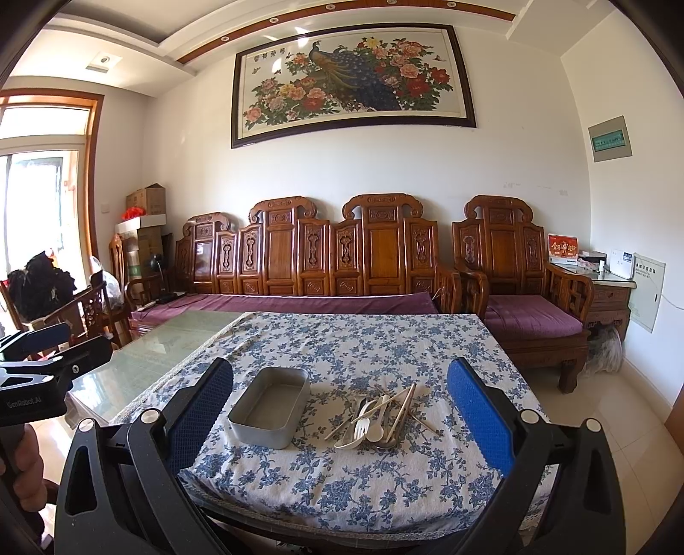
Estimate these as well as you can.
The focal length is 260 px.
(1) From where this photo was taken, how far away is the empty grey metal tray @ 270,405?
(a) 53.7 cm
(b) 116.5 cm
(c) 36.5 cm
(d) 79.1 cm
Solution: (a)
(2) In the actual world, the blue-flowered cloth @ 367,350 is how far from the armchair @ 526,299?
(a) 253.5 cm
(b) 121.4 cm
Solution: (b)
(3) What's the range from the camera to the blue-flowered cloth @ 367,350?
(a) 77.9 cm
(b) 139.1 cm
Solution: (a)
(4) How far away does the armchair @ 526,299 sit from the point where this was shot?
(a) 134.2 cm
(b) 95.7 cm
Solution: (a)
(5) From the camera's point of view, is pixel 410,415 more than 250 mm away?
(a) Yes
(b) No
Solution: (a)
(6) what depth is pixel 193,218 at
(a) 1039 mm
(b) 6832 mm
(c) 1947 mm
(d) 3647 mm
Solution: (c)
